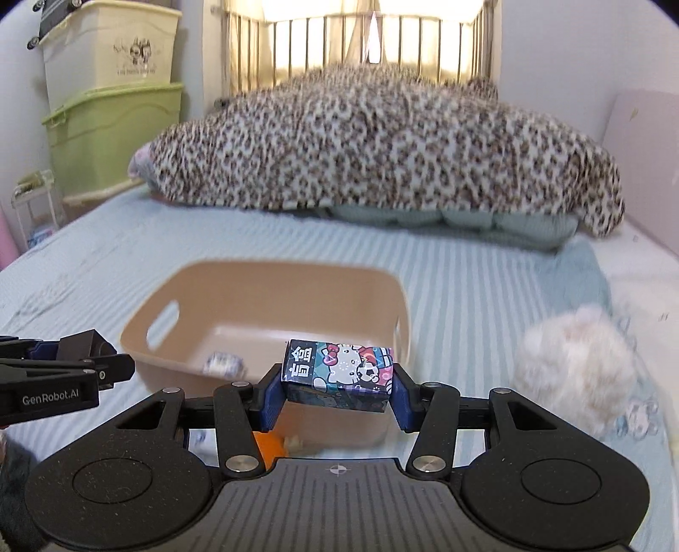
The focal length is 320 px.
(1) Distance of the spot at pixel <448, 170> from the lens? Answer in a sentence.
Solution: From where the picture was taken, the spot at pixel <448, 170> is about 66.9 cm away.
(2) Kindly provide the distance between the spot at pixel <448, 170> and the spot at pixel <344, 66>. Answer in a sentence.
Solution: The direct distance between the spot at pixel <448, 170> and the spot at pixel <344, 66> works out to 124.6 cm.
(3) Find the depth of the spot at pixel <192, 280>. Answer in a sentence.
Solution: The spot at pixel <192, 280> sits 41.6 cm from the camera.
